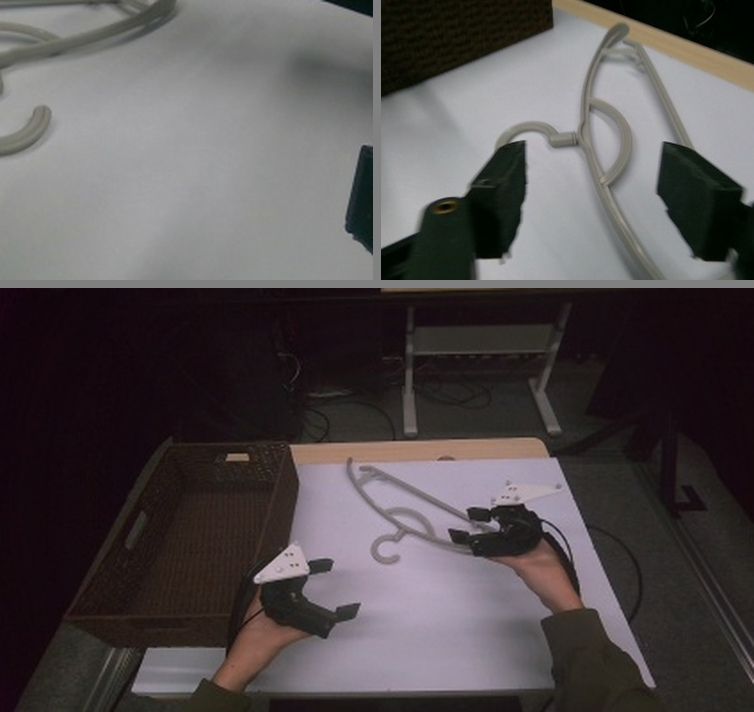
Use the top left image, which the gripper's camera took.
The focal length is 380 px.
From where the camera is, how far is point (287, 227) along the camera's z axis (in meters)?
0.229

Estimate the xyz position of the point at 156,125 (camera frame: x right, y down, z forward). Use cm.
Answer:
(-2.2, -1.0, 26.2)

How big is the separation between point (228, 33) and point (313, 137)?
0.143 m

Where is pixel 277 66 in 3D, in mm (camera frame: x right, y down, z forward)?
(81, -67, 356)

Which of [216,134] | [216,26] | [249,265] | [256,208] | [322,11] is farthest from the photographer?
[322,11]

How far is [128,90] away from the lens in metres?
0.280

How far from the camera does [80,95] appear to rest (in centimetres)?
26.3

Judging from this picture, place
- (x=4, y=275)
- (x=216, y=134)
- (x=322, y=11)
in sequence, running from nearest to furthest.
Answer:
(x=4, y=275) → (x=216, y=134) → (x=322, y=11)

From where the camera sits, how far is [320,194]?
0.256 m

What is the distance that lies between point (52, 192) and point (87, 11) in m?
0.215

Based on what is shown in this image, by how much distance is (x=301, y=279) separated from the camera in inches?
8.19

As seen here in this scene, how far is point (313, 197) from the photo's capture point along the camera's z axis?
0.828 feet

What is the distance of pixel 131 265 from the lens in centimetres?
18.6

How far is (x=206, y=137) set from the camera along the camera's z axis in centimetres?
26.6

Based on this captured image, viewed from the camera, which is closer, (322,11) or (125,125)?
(125,125)

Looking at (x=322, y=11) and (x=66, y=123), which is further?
(x=322, y=11)

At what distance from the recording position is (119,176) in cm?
22.2

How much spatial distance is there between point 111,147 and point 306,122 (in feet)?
0.519

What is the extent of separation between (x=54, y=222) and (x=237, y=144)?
13.7cm

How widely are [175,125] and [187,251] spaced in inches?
3.79

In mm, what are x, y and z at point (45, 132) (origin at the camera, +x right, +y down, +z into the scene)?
(-91, -5, 231)

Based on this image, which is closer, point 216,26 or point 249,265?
point 249,265

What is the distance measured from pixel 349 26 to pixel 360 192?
1.370 ft
